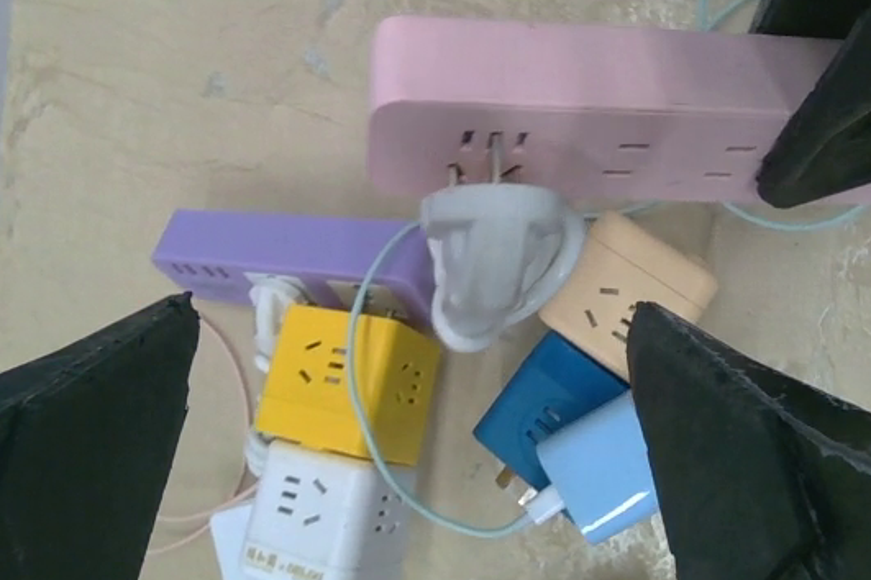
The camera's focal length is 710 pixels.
Operator: Seen from the wrist camera, is moving the white plug seen at (325, 531) toward the pink power strip a move to the right or to the left?
Robot: right
Operator: Imagine the robot picked up the pink power strip and placed it at the white plug seen at (325, 531). Would it have moved the object closer to the camera or farther from the camera?
Robot: farther
Operator: To bring the pale blue plug seen at (591, 456) to the white plug seen at (325, 531), is the motion to the right or to the left in the image?
Robot: left
Operator: Answer farther or closer: relative to the camera, which way must the pale blue plug seen at (591, 456) move to reach the pink power strip?
Robot: closer
Operator: The pale blue plug seen at (591, 456) remains still. In the picture, must the pink power strip travel down or up to get to it?
Robot: down
